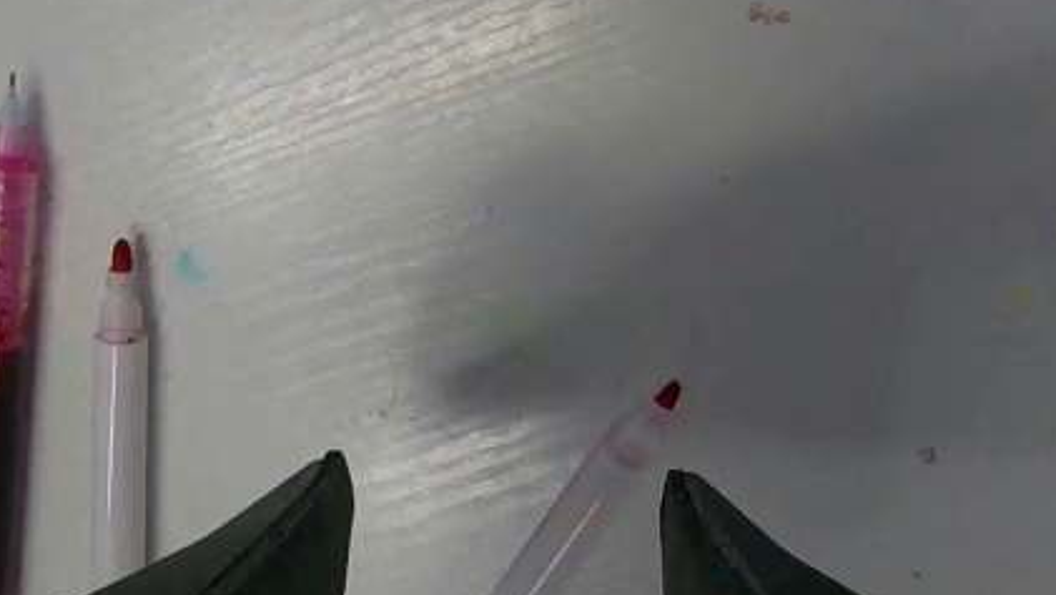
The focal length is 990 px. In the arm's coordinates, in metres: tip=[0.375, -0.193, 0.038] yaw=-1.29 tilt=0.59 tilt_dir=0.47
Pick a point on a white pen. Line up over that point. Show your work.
White pen: pixel (595, 493)
Where the gripper would land: (530, 435)
Gap right in the image ≈ 0.012 m
Gap up in the image ≈ -0.011 m
Image right, in the arm's axes = (cos(yaw), sin(yaw)) = (cos(-1.29), sin(-1.29)) = (0.277, -0.961)
Image up, in the arm's axes = (-sin(yaw), cos(yaw)) = (0.961, 0.277)
Move = gap right × image right + gap up × image up = 0.012 × (0.277, -0.961) + (-0.011) × (0.961, 0.277) = (-0.007, -0.015) m
New position = tip + move = (0.375, -0.193) + (-0.007, -0.015) = (0.368, -0.208) m
Length of the move = √((-0.007)² + (-0.015)²) = 0.017 m
Lined up to begin with (within 0.02 m)? 0.017 < 0.02, so yes
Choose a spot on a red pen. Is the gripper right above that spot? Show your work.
Red pen: pixel (6, 176)
Where the gripper would land: (530, 435)
Gap right in the image ≈ -0.088 m
Gap up in the image ≈ 0.043 m
Image right, in the arm's axes = (cos(yaw), sin(yaw)) = (cos(-1.29), sin(-1.29)) = (0.277, -0.961)
Image up, in the arm's axes = (-sin(yaw), cos(yaw)) = (0.961, 0.277)
Move = gap right × image right + gap up × image up = -0.088 × (0.277, -0.961) + 0.043 × (0.961, 0.277) = (0.017, 0.096) m
New position = tip + move = (0.375, -0.193) + (0.017, 0.096) = (0.392, -0.097) m
Length of the move = √(0.017² + 0.096²) = 0.097 m
Lined up (within 0.02 m)? 0.097 ≥ 0.02, so no
